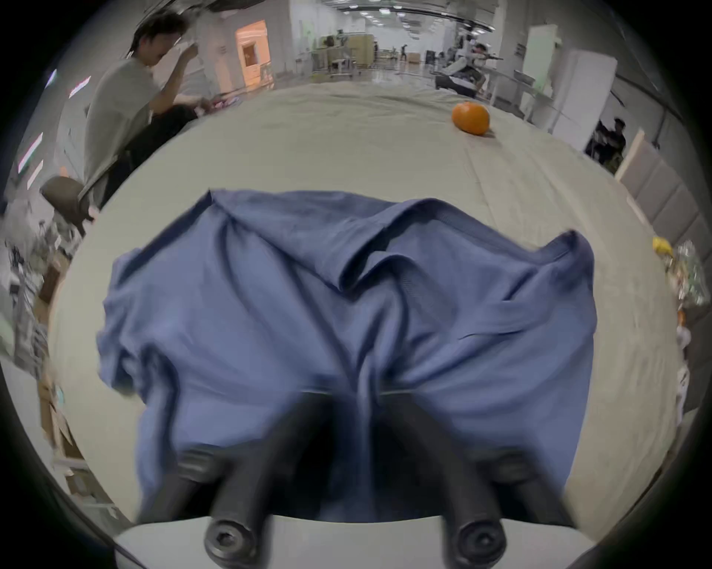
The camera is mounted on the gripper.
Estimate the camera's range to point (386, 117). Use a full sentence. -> The camera is separated from point (386, 117) by 29.9 centimetres.
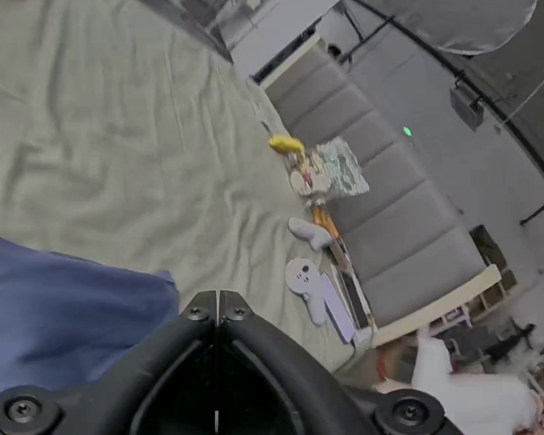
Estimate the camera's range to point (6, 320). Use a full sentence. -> The camera is separated from point (6, 320) by 14.1 centimetres.
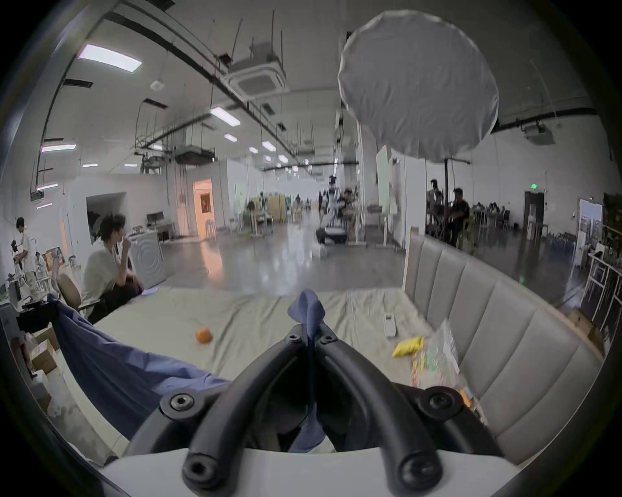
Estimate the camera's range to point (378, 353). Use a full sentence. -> The camera is separated from point (378, 353) by 58.9 centimetres.
